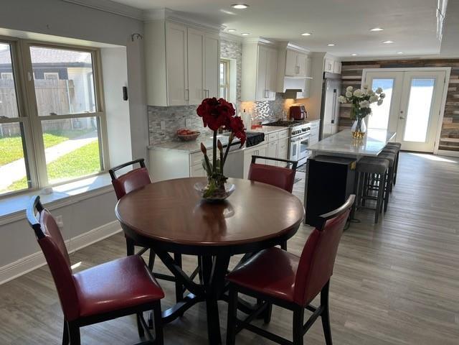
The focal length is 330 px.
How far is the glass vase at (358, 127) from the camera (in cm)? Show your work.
Edge pixels: (358, 119), (358, 138)
Actual size ≈ 27.8 cm
Apparent size = 138 - 119 = 19 px
Distance = focal length * actual size / apparent size = 330 * 27.8 / 19 = 482.8 cm
